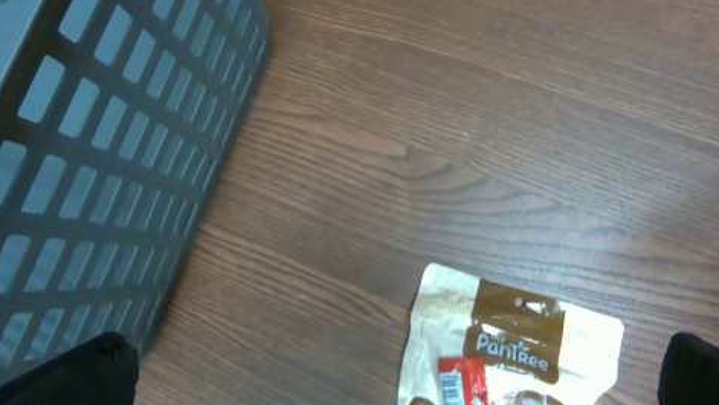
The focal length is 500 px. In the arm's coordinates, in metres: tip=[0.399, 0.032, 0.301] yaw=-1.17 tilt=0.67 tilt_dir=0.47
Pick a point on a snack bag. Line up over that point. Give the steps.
Snack bag: at (512, 352)
Going straight down, the gripper lands at: (408, 308)
Offset right in the picture ~ 0.076 m
Offset up in the picture ~ -0.030 m
Picture right, in the arm's axes = (cos(yaw), sin(yaw)) = (cos(-1.17), sin(-1.17)) = (0.390, -0.921)
Picture up, in the arm's axes = (-sin(yaw), cos(yaw)) = (0.921, 0.390)
Move = offset right * picture right + offset up * picture up = 0.076 * (0.390, -0.921) + (-0.030) * (0.921, 0.390) = (0.002, -0.082) m
Target = tip + move = (0.399, 0.032) + (0.002, -0.082) = (0.401, -0.050) m
Length of the move = sqrt(0.002**2 + (-0.082)**2) = 0.082 m
Lined up before the move (within 0.02 m)? 0.082 >= 0.02, so no
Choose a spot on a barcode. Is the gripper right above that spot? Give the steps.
Barcode: at (451, 378)
Going straight down, the gripper lands at: (408, 308)
Offset right in the picture ~ 0.031 m
Offset up in the picture ~ -0.048 m
Picture right, in the arm's axes = (cos(yaw), sin(yaw)) = (cos(-1.17), sin(-1.17)) = (0.390, -0.921)
Picture up, in the arm's axes = (-sin(yaw), cos(yaw)) = (0.921, 0.390)
Move = offset right * picture right + offset up * picture up = 0.031 * (0.390, -0.921) + (-0.048) * (0.921, 0.390) = (-0.032, -0.047) m
Target = tip + move = (0.399, 0.032) + (-0.032, -0.047) = (0.367, -0.015) m
Length of the move = sqrt((-0.032)**2 + (-0.047)**2) = 0.057 m
Lined up (within 0.02 m)? 0.057 >= 0.02, so no
